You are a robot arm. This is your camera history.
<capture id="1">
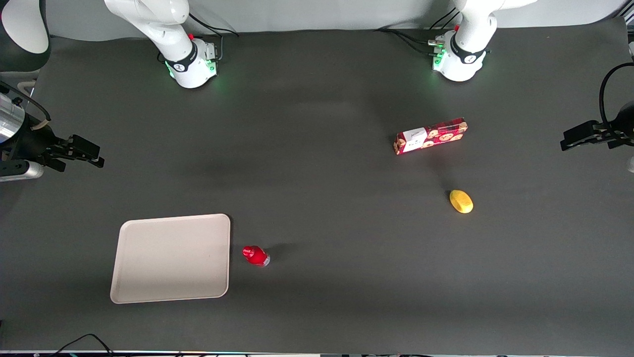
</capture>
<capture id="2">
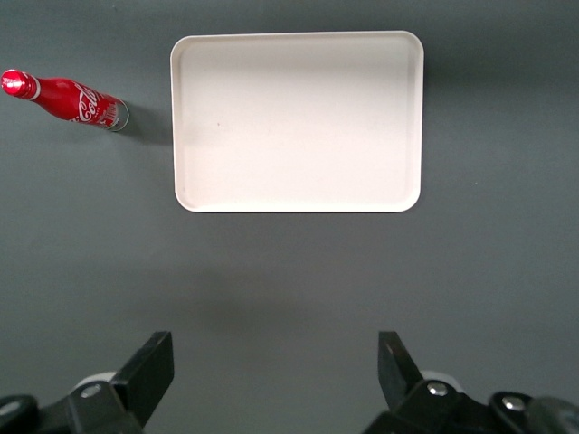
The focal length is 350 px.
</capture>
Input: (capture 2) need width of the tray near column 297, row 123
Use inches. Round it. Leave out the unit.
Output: 11
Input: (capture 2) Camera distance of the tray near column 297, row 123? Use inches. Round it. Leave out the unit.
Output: 21
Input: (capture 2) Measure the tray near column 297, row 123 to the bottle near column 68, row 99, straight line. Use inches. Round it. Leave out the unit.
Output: 12
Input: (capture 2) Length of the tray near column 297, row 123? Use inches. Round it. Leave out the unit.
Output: 15
